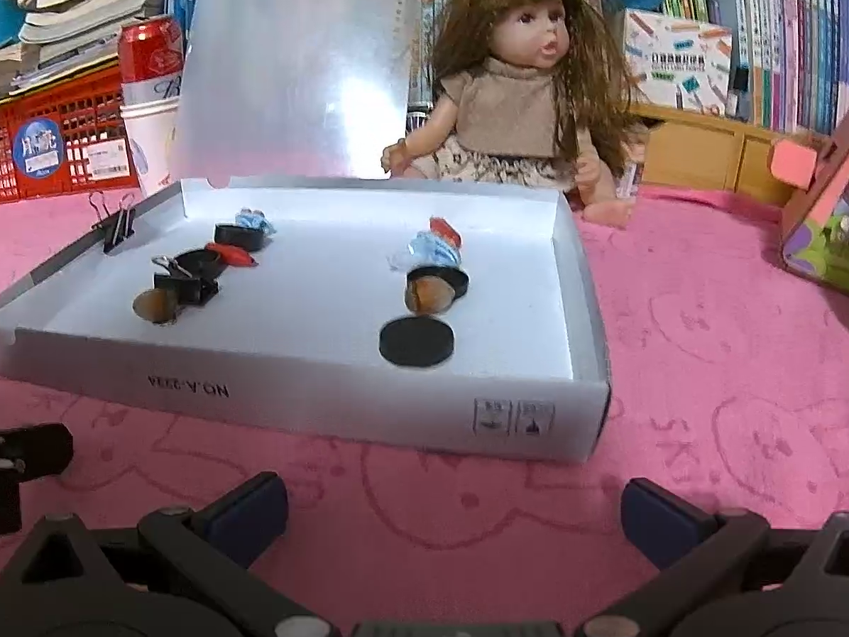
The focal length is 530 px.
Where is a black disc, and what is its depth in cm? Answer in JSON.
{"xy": [416, 343], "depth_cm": 23.6}
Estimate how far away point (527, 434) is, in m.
0.179
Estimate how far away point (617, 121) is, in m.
0.417
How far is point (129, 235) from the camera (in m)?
0.316
